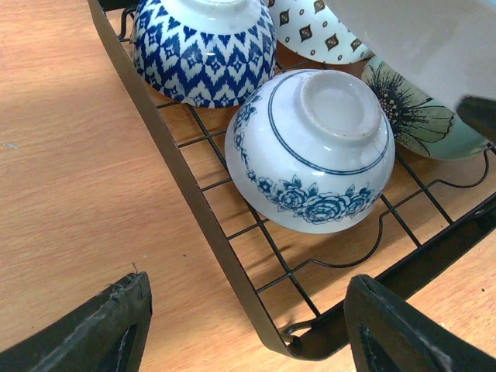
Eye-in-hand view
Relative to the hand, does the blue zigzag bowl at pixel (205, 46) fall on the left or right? Left.
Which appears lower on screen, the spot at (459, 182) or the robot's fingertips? The robot's fingertips.
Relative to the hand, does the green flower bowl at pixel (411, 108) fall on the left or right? Right.
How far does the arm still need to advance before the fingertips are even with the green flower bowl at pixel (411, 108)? 15.3 cm.
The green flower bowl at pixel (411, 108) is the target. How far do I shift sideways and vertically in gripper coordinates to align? Right: 11.8 cm; up: 2.5 cm.
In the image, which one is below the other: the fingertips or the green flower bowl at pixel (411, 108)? The fingertips.
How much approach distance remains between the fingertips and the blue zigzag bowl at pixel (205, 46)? 13.9 cm.
